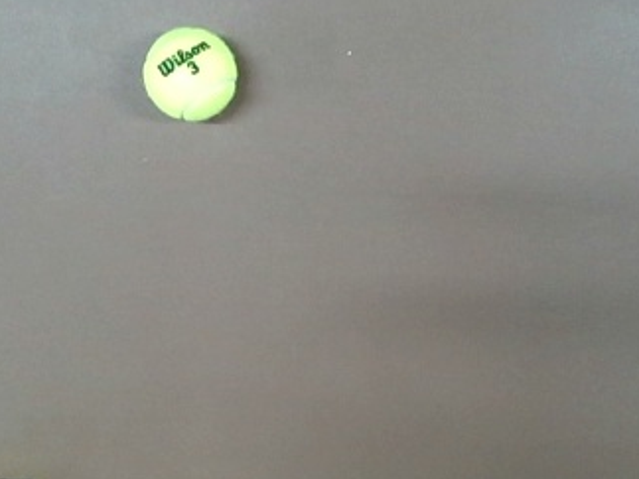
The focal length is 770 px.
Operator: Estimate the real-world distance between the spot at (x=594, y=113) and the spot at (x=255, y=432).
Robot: 38.9 cm.
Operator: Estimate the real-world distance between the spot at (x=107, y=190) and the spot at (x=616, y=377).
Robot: 45.9 cm.
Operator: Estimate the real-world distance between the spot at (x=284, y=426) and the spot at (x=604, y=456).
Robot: 28.3 cm.
